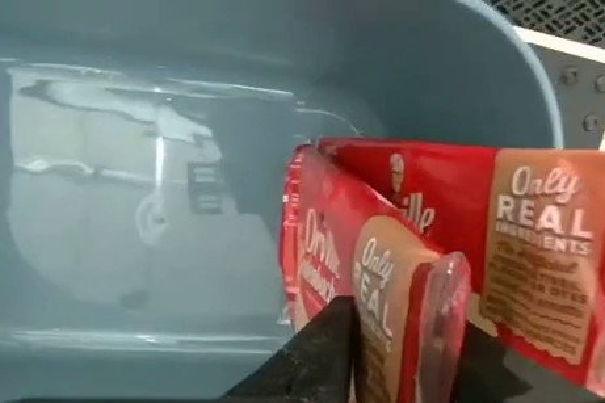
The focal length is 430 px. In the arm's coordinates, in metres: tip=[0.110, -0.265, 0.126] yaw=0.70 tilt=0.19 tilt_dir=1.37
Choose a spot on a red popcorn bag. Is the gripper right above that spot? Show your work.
Red popcorn bag: at (394, 327)
Where the gripper would land: (377, 311)
Offset right in the picture ≈ -0.004 m
Offset up in the picture ≈ 0.009 m (measured parallel to the ground, though from here the point appears below the landing spot)
Picture right, in the arm's axes = (cos(yaw), sin(yaw)) = (cos(0.70), sin(0.70)) = (0.765, 0.644)
Picture up, in the arm's axes = (-sin(yaw), cos(yaw)) = (-0.644, 0.765)
Move = offset right · picture right + offset up · picture up = -0.004 · (0.765, 0.644) + 0.009 · (-0.644, 0.765) = (-0.009, 0.004) m
New position = tip + move = (0.110, -0.265) + (-0.009, 0.004) = (0.101, -0.261) m
Distance to move = √((-0.009)² + 0.004²) = 0.010 m
Lined up (within 0.02 m)? 0.010 < 0.02, so yes
